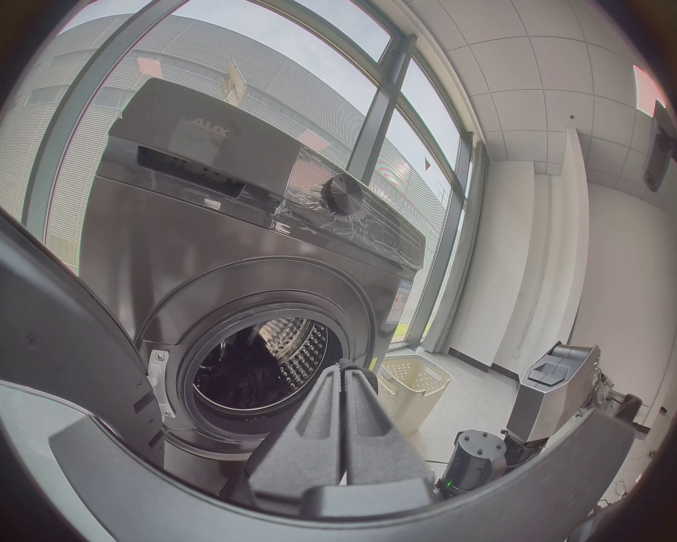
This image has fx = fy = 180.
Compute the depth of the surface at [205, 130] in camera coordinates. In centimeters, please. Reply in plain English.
The camera sees the surface at [205, 130] at a depth of 13.1 centimeters.
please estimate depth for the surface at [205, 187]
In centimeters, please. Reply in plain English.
The surface at [205, 187] is at a depth of 15.1 centimeters.
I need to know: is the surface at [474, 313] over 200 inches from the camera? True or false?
False
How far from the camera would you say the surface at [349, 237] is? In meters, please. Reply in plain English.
The surface at [349, 237] has a depth from the camera of 0.274 meters.
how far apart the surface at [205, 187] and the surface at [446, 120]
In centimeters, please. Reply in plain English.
From the surface at [205, 187] to the surface at [446, 120] it is 244.2 centimeters.
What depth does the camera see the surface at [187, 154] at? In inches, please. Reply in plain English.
Along the camera's viewing axis, the surface at [187, 154] is 4.9 inches out.
